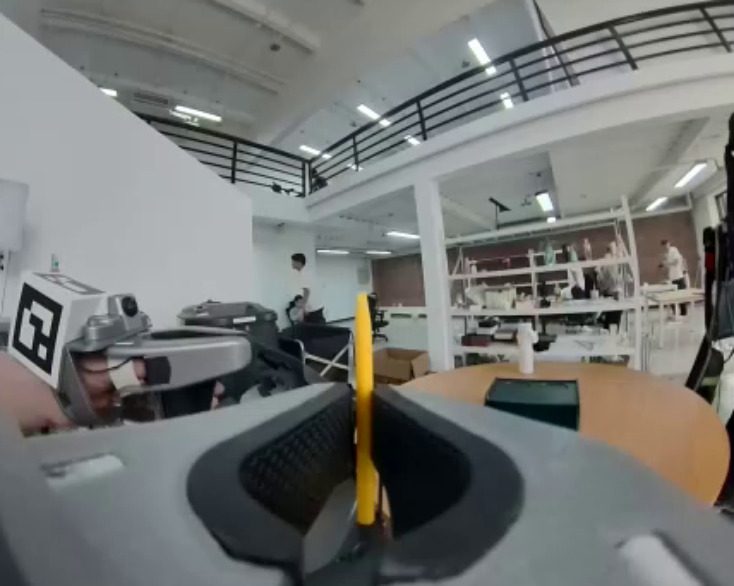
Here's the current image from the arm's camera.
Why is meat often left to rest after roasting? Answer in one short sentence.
Resting lets the meat hold on to more of its juices when it is cut.
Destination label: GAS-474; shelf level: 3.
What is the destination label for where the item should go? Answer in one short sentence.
The destination label is GAS-474.
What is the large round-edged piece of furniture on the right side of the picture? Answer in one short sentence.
It is a wooden table.
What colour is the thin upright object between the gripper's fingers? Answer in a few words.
Yellow-orange.
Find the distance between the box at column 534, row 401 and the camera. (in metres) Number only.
0.58
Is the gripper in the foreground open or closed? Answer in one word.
Closed
